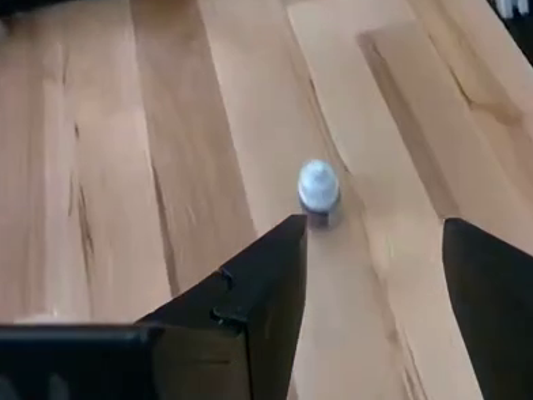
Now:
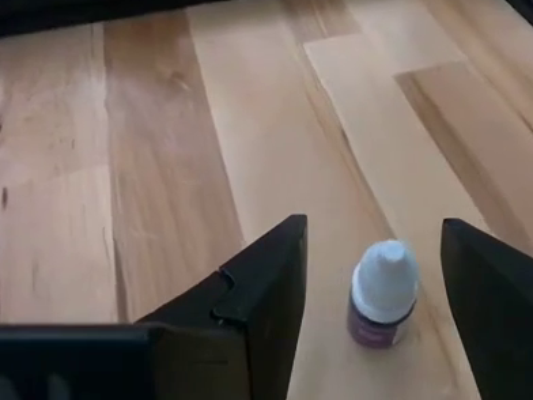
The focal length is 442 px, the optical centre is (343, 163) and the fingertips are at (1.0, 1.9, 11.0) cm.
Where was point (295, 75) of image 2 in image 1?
[278, 33]
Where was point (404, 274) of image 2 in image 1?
[327, 174]
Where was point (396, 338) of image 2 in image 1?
[331, 221]
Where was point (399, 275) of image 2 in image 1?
[324, 180]
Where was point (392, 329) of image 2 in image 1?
[327, 215]
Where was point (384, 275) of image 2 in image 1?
[317, 178]
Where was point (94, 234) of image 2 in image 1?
[138, 157]
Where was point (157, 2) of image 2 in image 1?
out of view
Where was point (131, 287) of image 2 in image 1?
[166, 196]
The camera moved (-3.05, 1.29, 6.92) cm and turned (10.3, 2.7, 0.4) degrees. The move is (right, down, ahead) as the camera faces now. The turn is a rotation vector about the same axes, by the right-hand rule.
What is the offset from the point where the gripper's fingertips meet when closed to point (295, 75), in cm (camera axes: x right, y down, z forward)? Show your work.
In image 1: (278, 33)
Lens distortion: small
Corrected for the turn = (278, 33) rotated by (-10.3, -2.7, -0.4) degrees = (259, 116)
Parallax in y = 116 − 75 = 41 px
Pixels from centre = 116 − 163 = -47 px
Depth = (focal length × move down − pixels from centre × move ahead) ÷ parallax = (442 × 1.29 − (-47) × 6.92) ÷ 41 = (570.18 − (-325.24)) ÷ 41 = 895.42 ÷ 41 = 21.8 cm
Right of the camera = (x − centre x) × depth ÷ focal length = (295 − 343) × 21.8 ÷ 442 = -2.4 cm
Down from the camera = (y − centre y) × depth ÷ focal length = (75 − 163) × 21.8 ÷ 442 = -4.3 cm
Offset = (right, down, depth) − fingertips = (-2.4, -4.3, 21.8) − (1.0, 1.9, 11.0) = (-3.4, -6.2, 10.8) cm
Between the fingers? no
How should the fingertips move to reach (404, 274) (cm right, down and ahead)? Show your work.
In image 1: (327, 174)
Lens distortion: small
Corrected for the turn = (327, 174) rotated by (-10.3, -2.7, -0.4) degrees = (306, 255)
Parallax in x = 306 − 404 = -98 px
Pixels from centre = 306 − 343 = -37 px
Depth = (focal length × move right − pixels from centre × move ahead) ÷ parallax = (442 × (-3.05) − (-37) × 6.92) ÷ (-98) = (-1348.1 − (-256.04)) ÷ (-98) = -1092.06 ÷ (-98) = 11.1 cm
Right of the camera = (x − centre x) × depth ÷ focal length = (404 − 343) × 11.1 ÷ 442 = 1.5 cm
Down from the camera = (y − centre y) × depth ÷ focal length = (274 − 163) × 11.1 ÷ 442 = 2.8 cm
Offset = (right, down, depth) − fingertips = (1.5, 2.8, 11.1) − (1.0, 1.9, 11.0) = (0.5, 0.9, 0.1) cm
Between the fingers? yes
